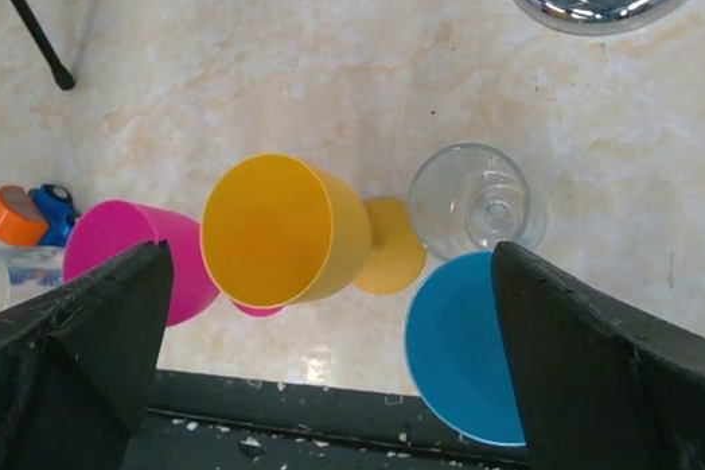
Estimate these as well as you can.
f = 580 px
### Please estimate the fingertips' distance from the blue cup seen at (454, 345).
approx. 14.3 cm

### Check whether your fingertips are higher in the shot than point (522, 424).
yes

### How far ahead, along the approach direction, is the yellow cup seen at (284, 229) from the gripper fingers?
approx. 11.9 cm

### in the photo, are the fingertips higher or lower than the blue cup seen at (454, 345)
higher

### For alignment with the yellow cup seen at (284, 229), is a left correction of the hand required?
yes

